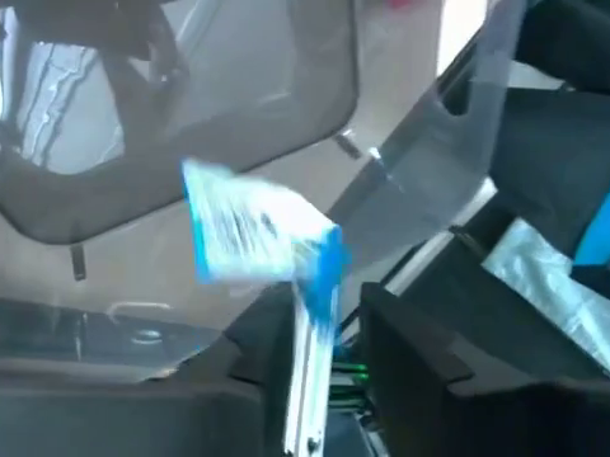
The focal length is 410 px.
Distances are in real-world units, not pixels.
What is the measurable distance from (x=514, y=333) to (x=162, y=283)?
201.7 cm

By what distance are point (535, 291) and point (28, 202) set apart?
203.1 centimetres

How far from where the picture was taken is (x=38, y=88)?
0.15 m

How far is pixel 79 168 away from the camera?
0.577ft

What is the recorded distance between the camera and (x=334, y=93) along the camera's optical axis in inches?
8.40

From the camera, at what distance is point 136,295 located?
0.24m

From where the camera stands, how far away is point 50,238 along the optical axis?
7.41 inches

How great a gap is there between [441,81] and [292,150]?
98 millimetres

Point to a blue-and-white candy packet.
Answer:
(259,235)

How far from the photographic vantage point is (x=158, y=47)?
0.16 meters

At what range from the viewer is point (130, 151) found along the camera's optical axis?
0.18 metres

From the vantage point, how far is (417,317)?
8.3 cm

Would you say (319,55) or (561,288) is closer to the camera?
(319,55)

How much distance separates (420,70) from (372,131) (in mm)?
41

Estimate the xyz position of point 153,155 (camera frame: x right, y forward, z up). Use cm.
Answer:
(-7.0, 18.7, 3.4)

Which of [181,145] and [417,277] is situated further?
[417,277]

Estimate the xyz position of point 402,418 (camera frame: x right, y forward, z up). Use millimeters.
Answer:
(18, 78, -36)

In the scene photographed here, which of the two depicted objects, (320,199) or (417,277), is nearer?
(320,199)
